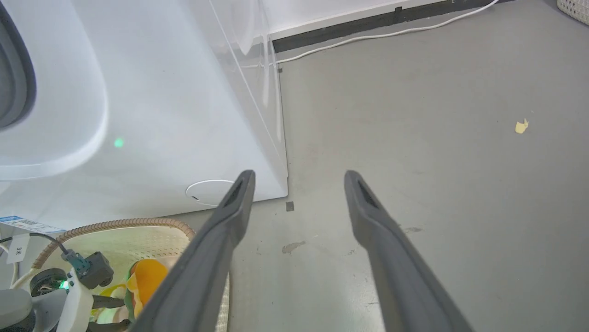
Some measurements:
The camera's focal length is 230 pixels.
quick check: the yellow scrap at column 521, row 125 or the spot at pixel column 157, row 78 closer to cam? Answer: The spot at pixel column 157, row 78.
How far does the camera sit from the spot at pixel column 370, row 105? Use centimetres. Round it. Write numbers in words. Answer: Fifty-three centimetres.
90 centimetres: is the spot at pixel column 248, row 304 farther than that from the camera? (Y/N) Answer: N.
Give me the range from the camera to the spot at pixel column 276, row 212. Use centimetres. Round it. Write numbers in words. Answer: Forty-eight centimetres.
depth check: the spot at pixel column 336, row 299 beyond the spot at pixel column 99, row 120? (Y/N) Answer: Y.
